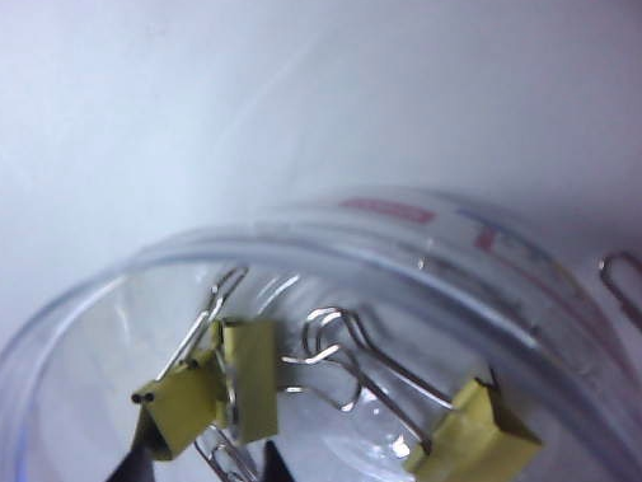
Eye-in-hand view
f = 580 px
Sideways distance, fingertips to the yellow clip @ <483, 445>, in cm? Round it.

Right: 5 cm

